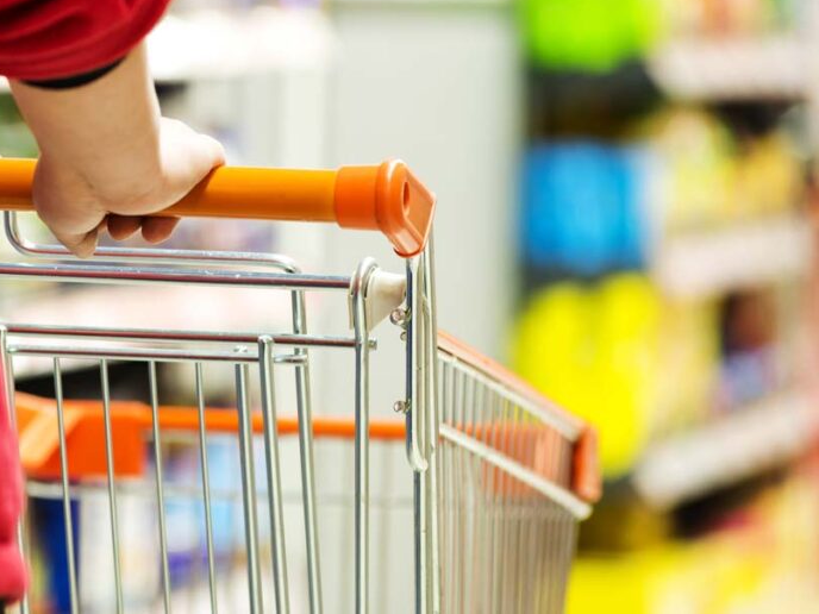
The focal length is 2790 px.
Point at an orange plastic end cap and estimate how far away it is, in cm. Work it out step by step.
Position in the image: (385, 204)
Edge pixels: (337, 175), (429, 230)
Size in pixels = √((429 − 337)² + (230 − 175)²) = 107 px
Real size ≈ 6.6 cm
Distance = focal length × real size / size in pixels = 2790 × 6.6 / 107 = 172.1 cm
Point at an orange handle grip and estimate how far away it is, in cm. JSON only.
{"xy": [260, 198], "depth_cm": 172.8}
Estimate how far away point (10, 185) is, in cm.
177.0
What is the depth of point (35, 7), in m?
1.537
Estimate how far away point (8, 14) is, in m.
1.543
